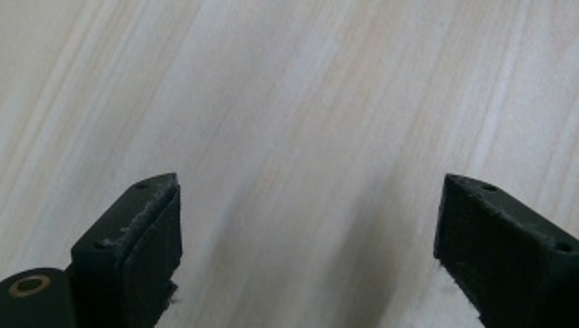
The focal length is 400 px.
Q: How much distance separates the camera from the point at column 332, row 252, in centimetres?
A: ~12.5 centimetres.
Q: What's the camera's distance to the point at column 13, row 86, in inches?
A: ~5.2 inches.
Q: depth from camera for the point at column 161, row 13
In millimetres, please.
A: ~138 millimetres.
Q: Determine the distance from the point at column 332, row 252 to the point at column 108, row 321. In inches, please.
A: ~2.9 inches.
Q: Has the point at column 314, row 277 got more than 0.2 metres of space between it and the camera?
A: No.
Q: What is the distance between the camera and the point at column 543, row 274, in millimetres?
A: ~67 millimetres.
